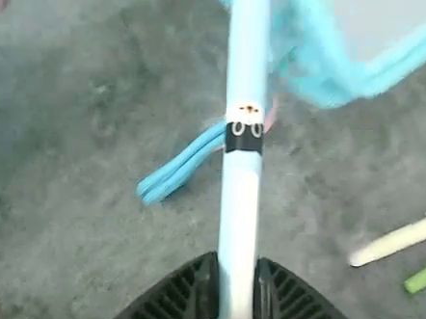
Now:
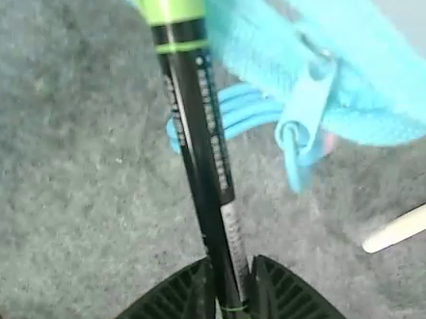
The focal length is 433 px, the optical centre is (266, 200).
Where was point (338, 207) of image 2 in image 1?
[330, 226]
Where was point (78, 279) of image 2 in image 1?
[83, 276]
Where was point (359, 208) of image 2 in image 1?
[345, 229]
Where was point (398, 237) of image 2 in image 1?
[379, 255]
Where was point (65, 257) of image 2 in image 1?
[75, 251]
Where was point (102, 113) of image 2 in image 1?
[143, 123]
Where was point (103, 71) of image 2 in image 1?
[152, 90]
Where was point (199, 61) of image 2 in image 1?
moved
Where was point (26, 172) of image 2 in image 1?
[63, 164]
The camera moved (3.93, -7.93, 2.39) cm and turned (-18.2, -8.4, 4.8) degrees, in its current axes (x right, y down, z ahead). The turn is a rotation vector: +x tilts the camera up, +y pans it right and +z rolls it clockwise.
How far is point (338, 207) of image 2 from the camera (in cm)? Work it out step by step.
In image 1: (330, 226)
Lens distortion: small
With the camera's turn undone = (330, 226) rotated by (18.2, 8.4, -4.8) degrees = (397, 75)
Parallax in y = 75 - 207 = -132 px
Pixels from centre = 75 - 200 = -125 px
Depth = (focal length * move down - pixels from centre * move ahead) / parallax = (433 * (-7.93) - (-125) * 2.39) / (-132) = (-3433.69 - (-298.75)) / (-132) = -3134.94 / (-132) = 23.7 cm
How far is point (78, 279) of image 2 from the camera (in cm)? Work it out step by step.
In image 1: (83, 276)
Lens distortion: small
With the camera's turn undone = (83, 276) rotated by (18.2, 8.4, -4.8) degrees = (156, 149)
Parallax in y = 149 - 279 = -130 px
Pixels from centre = 149 - 200 = -51 px
Depth = (focal length * move down - pixels from centre * move ahead) / parallax = (433 * (-7.93) - (-51) * 2.39) / (-130) = (-3433.69 - (-121.89)) / (-130) = -3311.8 / (-130) = 25.5 cm
